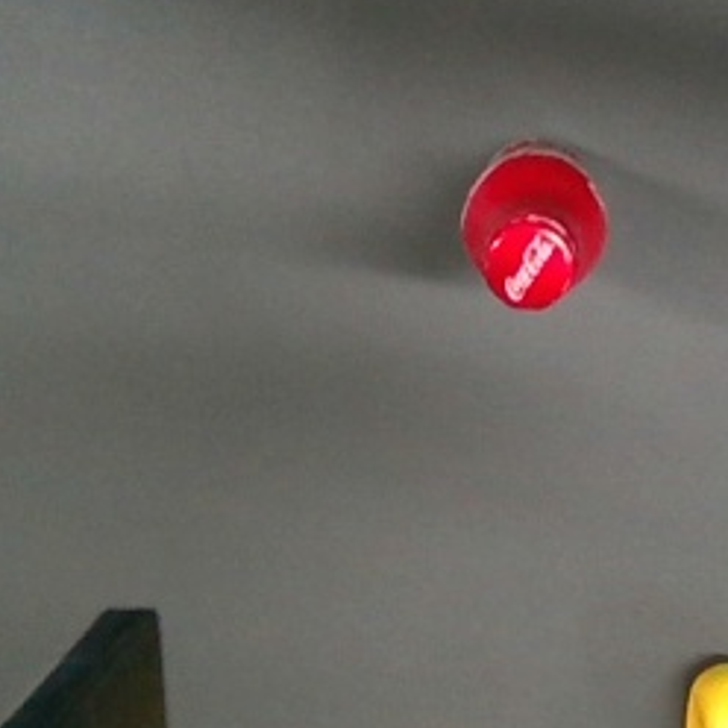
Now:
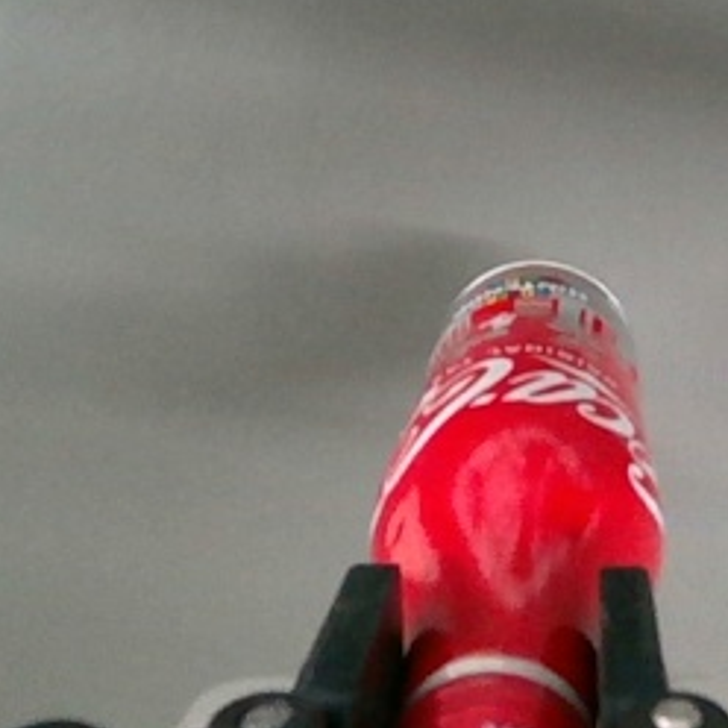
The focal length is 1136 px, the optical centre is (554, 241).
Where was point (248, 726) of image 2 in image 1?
on the gripper
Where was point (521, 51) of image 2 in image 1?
[509, 45]
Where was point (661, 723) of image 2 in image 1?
on the gripper
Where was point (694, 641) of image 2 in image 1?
[657, 529]
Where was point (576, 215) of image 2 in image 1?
hidden
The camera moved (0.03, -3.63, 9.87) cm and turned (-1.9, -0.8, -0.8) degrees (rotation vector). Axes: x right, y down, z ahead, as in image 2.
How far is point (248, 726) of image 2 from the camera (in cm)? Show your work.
Match in image 1: it moves with the camera, so can't triangulate
Depth by eye ≈ 10.7 cm
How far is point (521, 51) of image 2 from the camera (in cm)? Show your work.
Match in image 1: (509, 45)
Lens distortion: small
Without the rotation = (509, 45) rotated by (1.9, 0.8, 0.8) degrees = (528, 6)
Parallax in y = 6 − 51 = -45 px
Pixels from centre = 6 − 241 = -235 px
Depth = (focal length × move down − pixels from centre × move ahead) / parallax = (1136 × (-3.63) − (-235) × 9.87) / (-45) = (-4123.68 − (-2319.45)) / (-45) = -1804.23 / (-45) = 40.1 cm
